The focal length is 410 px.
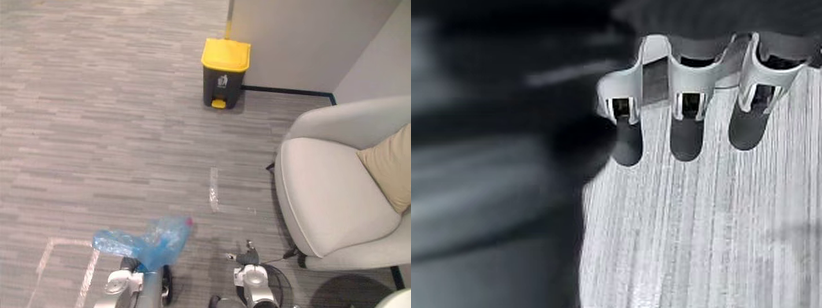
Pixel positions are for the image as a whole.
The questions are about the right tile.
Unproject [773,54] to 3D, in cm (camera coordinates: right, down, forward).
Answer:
(4.3, -2.8, 11.2)

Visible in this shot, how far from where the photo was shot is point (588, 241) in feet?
2.533

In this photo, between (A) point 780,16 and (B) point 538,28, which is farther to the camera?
(A) point 780,16

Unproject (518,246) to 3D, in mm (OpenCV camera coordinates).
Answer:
(-13, 12, 55)

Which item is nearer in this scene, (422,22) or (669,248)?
(422,22)

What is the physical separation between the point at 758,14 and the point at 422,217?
6.3 cm

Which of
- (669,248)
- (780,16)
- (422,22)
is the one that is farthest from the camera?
(669,248)

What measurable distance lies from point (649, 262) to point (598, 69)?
65.2cm

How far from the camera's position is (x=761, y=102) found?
0.141 metres

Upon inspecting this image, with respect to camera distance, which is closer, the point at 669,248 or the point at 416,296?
the point at 416,296

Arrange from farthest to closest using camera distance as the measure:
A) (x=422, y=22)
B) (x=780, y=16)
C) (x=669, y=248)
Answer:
(x=669, y=248), (x=780, y=16), (x=422, y=22)

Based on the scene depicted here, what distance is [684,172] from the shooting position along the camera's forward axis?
69.9 cm

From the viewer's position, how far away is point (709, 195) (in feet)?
2.156

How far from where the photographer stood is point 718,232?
62.6cm

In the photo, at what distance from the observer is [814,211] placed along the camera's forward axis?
557 mm

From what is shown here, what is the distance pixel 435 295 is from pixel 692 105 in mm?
110

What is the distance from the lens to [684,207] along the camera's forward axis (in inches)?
26.60

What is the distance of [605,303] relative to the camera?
70.3 centimetres

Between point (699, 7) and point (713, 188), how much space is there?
0.611 m

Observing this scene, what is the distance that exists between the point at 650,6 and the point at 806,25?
3.8cm

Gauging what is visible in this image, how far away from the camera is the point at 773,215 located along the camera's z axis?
588 mm

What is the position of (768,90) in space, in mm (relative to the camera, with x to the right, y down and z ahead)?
(51, -22, 136)

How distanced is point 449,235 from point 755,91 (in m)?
0.109
